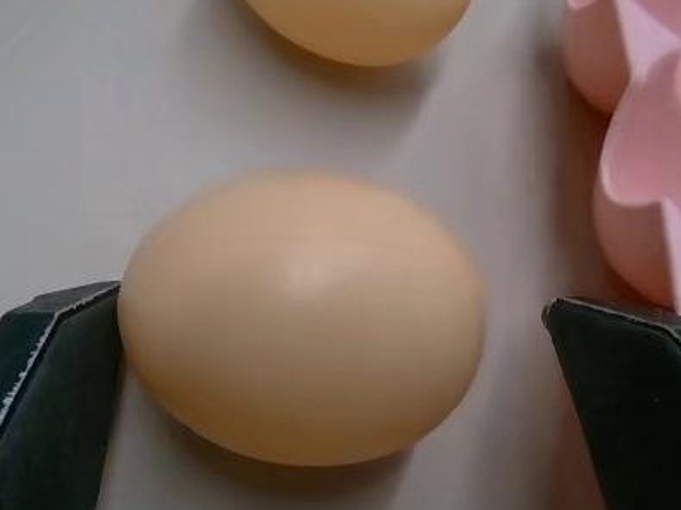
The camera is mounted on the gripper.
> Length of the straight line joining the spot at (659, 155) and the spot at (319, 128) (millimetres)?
As the crow flies, the spot at (659, 155) to the spot at (319, 128) is 62 mm.
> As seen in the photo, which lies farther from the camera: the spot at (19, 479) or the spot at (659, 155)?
Of the pair the spot at (19, 479) and the spot at (659, 155), the one farther out is the spot at (659, 155).
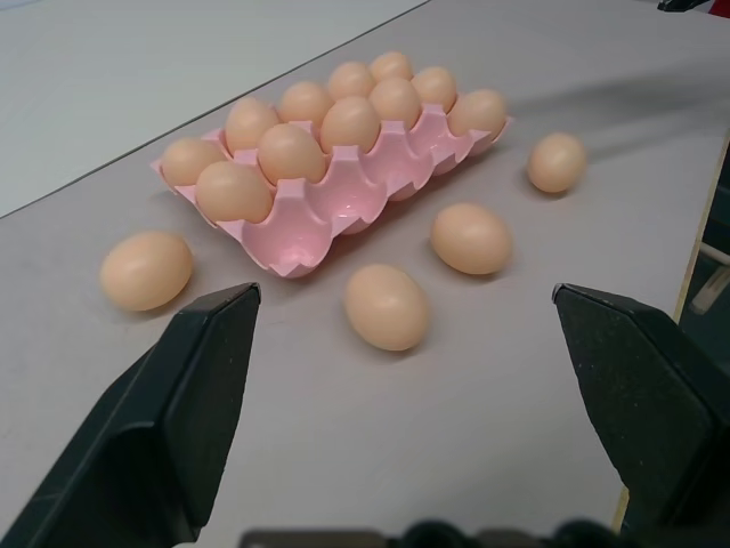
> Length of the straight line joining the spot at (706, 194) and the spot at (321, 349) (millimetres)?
As the crow flies, the spot at (706, 194) to the spot at (321, 349) is 302 mm.
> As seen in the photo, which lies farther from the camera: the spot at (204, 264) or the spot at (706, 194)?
Of the pair the spot at (204, 264) and the spot at (706, 194), the one farther out is the spot at (706, 194).
